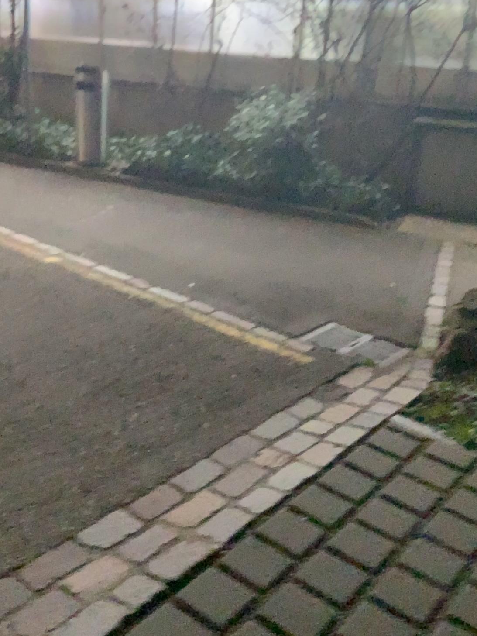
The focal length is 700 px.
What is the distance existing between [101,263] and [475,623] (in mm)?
3408

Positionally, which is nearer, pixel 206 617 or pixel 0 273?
pixel 206 617

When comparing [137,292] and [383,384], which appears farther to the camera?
[137,292]

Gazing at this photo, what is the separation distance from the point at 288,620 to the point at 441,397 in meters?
1.77

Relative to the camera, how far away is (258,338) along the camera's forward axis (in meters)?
3.87

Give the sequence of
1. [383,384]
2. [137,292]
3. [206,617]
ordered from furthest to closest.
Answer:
1. [137,292]
2. [383,384]
3. [206,617]

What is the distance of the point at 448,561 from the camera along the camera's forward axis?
2266 millimetres

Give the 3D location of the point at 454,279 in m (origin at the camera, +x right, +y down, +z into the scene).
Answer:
(1.52, -0.27, 5.00)

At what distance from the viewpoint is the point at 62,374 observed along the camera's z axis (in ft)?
10.5

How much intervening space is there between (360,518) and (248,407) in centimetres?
86

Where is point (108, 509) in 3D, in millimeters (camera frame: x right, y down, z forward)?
(-436, 638, 2343)

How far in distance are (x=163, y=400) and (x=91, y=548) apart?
1031mm

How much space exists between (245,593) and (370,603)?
36 centimetres

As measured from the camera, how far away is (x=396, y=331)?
423 centimetres

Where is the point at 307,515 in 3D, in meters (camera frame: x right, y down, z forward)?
(0.23, 0.67, 2.40)

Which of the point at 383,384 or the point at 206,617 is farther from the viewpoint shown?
the point at 383,384

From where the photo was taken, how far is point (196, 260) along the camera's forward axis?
490 centimetres

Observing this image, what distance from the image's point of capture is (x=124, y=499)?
2408mm

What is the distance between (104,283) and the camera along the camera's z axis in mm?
4440

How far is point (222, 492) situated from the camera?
2499 mm

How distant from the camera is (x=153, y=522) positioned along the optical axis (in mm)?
2295

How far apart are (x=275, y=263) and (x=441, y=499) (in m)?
2.62

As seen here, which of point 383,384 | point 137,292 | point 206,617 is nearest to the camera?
point 206,617
